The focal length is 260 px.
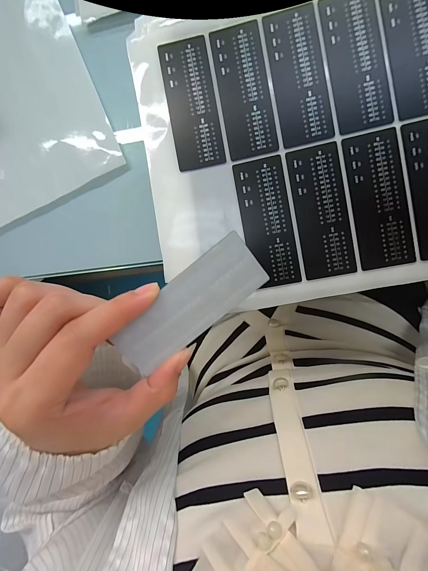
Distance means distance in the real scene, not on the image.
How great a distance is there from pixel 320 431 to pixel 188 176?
0.215 metres

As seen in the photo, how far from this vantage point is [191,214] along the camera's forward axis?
20.1cm

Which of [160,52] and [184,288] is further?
[160,52]

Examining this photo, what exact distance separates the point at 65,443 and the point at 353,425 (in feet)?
0.619

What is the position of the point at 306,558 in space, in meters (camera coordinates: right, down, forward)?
(0.049, 0.145, 0.140)

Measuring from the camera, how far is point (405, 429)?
17.5cm

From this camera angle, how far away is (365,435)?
0.184m

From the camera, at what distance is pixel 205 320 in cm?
15.6

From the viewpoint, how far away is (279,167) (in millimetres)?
192

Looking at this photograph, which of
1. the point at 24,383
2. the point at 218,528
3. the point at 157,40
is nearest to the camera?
the point at 24,383

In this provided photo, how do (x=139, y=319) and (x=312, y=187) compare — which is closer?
(x=139, y=319)

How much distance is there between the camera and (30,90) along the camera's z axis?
0.270 metres

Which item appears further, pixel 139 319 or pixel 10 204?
pixel 10 204

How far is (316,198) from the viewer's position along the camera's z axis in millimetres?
191

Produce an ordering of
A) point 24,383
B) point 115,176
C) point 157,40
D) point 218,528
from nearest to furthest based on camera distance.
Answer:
point 24,383 < point 218,528 < point 157,40 < point 115,176

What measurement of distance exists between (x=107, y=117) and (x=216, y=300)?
9.30 inches

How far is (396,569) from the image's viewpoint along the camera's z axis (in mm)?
135

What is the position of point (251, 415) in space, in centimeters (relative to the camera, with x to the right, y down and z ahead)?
(3.3, 11.4, 23.2)

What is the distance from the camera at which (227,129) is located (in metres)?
0.195

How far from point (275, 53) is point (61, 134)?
0.696 ft

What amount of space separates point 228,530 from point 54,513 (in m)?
0.182

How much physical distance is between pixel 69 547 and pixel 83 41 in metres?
0.457

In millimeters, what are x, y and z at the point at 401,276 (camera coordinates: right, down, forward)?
(133, -7, 187)
